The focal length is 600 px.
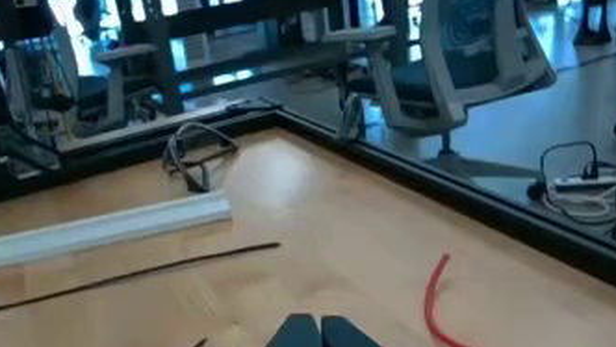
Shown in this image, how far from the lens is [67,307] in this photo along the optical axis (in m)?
0.44

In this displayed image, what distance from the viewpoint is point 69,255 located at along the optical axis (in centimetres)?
52.3

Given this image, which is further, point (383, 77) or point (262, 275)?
point (383, 77)

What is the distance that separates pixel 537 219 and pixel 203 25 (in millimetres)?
2990

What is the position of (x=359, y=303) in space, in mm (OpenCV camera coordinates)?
(34, 90, 414)

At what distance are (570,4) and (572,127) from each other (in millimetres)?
1914

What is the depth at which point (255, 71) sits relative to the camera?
357.3 centimetres

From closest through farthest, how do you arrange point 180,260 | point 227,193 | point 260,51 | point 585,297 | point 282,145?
point 585,297
point 180,260
point 227,193
point 282,145
point 260,51

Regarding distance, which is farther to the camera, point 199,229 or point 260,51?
point 260,51

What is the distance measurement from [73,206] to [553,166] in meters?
2.37

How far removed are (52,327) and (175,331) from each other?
96 millimetres

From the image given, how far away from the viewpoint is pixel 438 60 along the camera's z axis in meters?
1.94

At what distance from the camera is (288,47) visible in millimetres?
3769

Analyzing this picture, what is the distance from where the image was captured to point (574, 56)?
4.24 metres

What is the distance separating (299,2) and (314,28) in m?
0.41

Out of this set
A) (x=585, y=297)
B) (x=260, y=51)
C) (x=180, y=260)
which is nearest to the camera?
(x=585, y=297)

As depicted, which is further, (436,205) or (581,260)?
(436,205)

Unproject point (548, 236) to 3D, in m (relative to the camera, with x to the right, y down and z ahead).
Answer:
(0.171, 0.047, 0.447)

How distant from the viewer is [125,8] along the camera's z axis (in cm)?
300.4

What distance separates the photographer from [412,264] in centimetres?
45.6

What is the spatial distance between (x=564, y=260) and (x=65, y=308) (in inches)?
14.44

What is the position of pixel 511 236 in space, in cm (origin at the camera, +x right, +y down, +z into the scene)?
(15.5, 5.0, 47.9)

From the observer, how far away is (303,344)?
8.8cm
